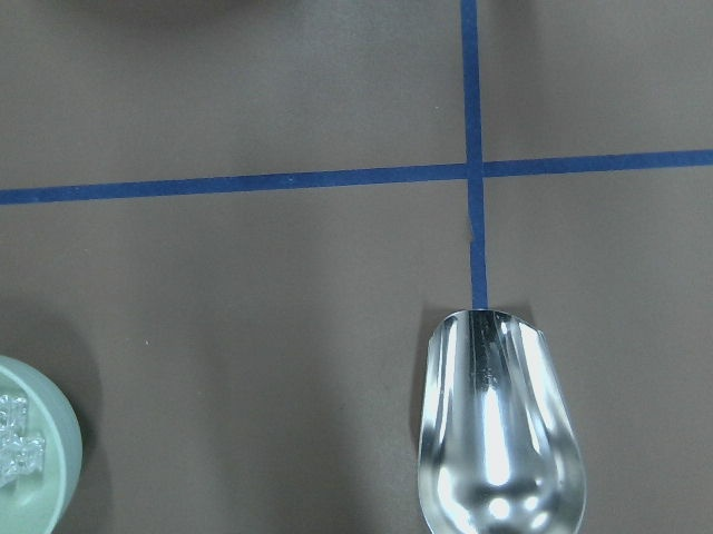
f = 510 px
Point to a metal scoop.
Answer:
(501, 434)
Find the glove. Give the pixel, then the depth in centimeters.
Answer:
I can't find the glove in this picture.
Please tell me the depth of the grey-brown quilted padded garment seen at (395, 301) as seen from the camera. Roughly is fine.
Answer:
I don't see any grey-brown quilted padded garment in this image.
